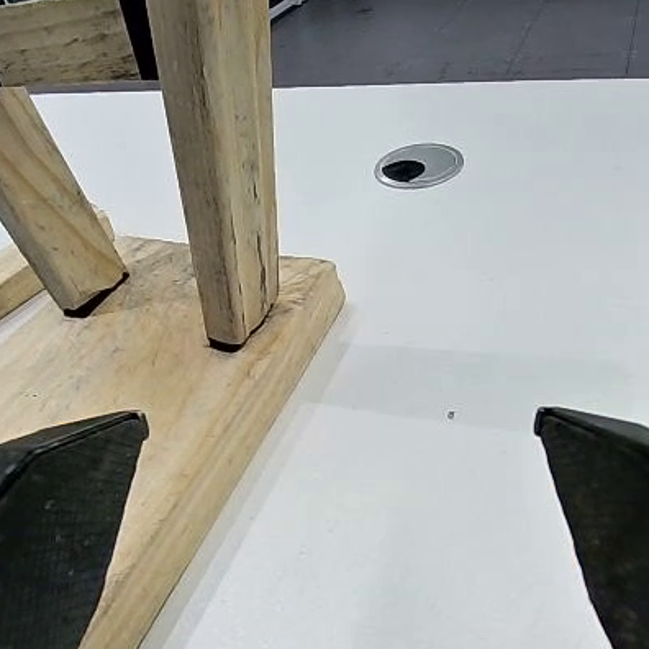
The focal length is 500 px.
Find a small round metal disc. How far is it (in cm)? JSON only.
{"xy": [417, 166], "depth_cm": 33.2}
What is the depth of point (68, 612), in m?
0.074
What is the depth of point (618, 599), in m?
0.074
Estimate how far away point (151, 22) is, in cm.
14.1
